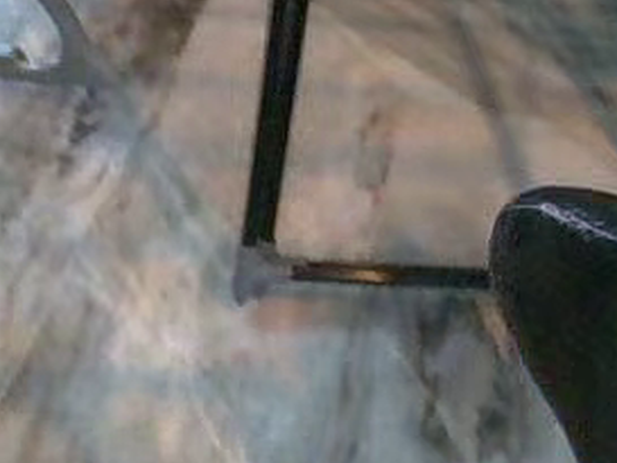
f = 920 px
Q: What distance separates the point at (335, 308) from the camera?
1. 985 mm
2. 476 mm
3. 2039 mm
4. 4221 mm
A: 1
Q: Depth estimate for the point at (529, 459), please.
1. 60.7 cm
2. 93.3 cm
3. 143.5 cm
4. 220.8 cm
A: 2
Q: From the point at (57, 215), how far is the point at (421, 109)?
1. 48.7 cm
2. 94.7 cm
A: 1
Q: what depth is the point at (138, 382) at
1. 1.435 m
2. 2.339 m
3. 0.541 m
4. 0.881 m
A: 4
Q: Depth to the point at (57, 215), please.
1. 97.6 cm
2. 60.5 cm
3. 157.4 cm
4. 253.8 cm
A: 1
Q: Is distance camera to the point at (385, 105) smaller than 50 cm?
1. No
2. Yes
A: 1
